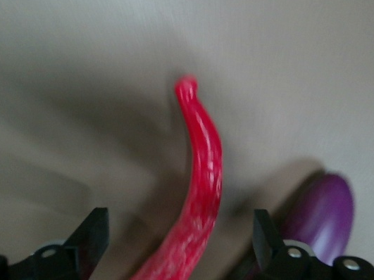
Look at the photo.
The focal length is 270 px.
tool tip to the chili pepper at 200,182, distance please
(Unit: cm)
3.1

